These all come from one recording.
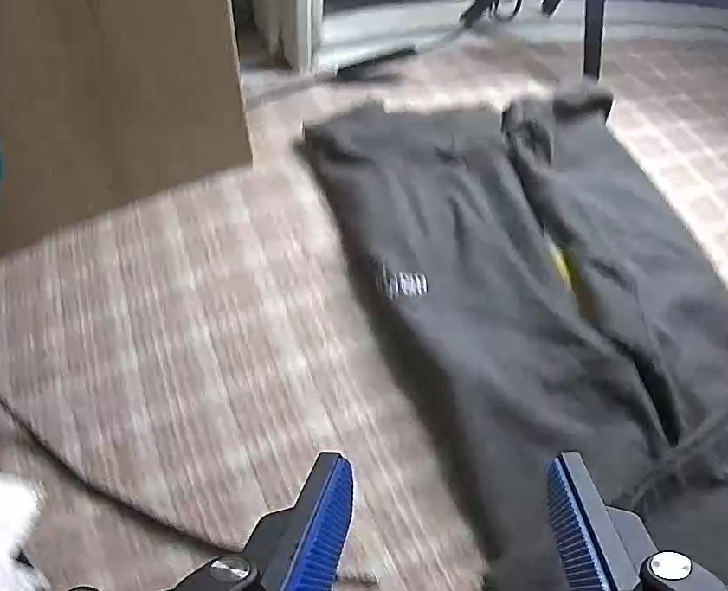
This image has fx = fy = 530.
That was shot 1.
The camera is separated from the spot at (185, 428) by 26.9 cm.
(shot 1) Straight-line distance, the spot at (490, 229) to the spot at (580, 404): 12.6 cm.
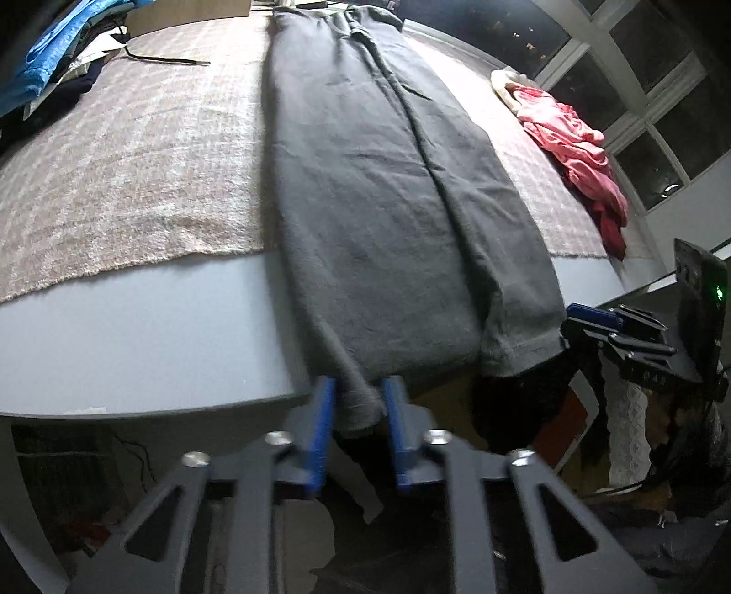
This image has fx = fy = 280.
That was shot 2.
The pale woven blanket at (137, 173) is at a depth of 12.4 cm.
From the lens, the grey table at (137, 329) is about 10.5 cm away.
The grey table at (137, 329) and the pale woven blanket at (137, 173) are 10.6 cm apart.
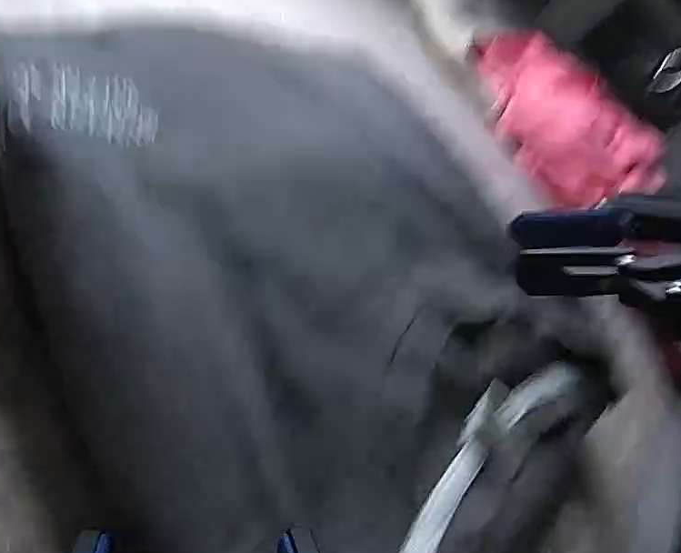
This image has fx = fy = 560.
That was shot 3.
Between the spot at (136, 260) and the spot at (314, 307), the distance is 5.4 cm.
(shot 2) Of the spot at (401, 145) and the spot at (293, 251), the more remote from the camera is the spot at (401, 145).
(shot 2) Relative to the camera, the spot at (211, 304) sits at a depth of 12.2 cm.
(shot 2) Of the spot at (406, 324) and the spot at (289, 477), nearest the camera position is the spot at (289, 477).
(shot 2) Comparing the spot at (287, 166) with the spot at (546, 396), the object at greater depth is the spot at (546, 396).
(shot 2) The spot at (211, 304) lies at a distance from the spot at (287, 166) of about 9.2 cm.
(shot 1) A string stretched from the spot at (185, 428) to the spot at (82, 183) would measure 19.0 cm.
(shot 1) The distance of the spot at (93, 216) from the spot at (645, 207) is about 40.4 cm.
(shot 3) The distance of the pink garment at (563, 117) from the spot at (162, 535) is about 43.5 cm.
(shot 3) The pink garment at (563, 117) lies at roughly 42.4 cm from the camera.
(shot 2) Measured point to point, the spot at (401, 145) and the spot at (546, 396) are 71.6 cm apart.
